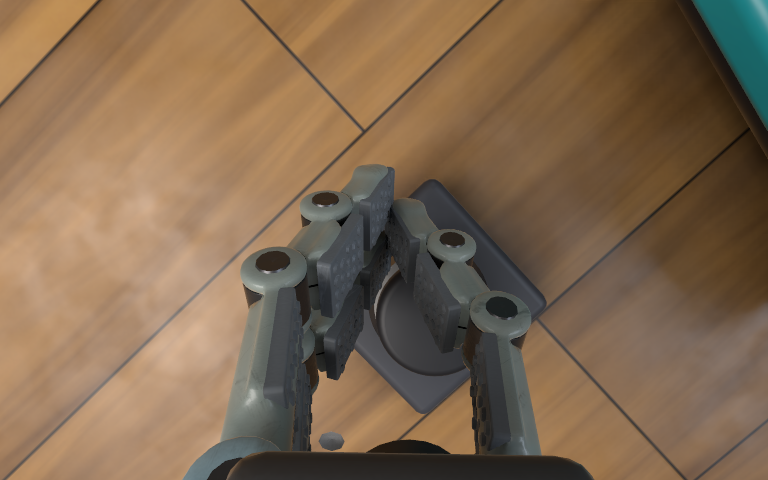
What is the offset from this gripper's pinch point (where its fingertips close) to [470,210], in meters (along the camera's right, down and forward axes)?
(0.045, -0.012, 0.075)

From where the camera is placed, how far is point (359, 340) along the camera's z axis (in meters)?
0.20

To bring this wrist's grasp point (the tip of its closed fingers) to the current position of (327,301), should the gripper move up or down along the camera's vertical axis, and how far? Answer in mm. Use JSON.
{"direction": "down", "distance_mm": 19}

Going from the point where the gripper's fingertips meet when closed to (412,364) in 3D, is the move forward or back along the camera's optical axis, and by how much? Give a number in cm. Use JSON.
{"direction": "forward", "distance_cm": 2.8}

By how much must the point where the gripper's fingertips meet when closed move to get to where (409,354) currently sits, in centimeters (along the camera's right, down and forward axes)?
(0.9, 5.3, 2.8)

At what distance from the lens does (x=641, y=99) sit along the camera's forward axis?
216 millimetres

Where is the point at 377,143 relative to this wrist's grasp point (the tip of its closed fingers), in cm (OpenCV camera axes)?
(-0.5, -4.8, 7.1)

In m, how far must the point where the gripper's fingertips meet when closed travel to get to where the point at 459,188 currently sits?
0.09

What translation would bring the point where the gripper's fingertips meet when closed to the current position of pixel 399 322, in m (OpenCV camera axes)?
(0.005, 0.039, 0.026)

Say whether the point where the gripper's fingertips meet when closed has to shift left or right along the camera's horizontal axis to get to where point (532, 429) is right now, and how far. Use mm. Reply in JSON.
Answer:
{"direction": "right", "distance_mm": 28}

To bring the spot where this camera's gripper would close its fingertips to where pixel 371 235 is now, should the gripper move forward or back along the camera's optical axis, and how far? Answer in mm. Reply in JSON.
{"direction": "back", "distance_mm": 21}

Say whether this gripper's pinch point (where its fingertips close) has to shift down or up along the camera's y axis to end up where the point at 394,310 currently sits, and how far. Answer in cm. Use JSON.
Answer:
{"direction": "down", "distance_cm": 3.3}

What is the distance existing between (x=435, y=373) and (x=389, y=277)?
48 millimetres

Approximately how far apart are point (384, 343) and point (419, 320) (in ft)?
0.06

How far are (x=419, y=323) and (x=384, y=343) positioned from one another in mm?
17

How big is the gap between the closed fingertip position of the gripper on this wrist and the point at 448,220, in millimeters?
60

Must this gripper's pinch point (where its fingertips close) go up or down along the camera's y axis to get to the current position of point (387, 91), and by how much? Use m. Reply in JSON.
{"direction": "up", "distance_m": 0.074}

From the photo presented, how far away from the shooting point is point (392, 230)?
0.14 m

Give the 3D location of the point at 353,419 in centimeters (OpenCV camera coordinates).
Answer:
(-1.8, 10.3, 23.4)

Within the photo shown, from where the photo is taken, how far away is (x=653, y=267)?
8.89 inches
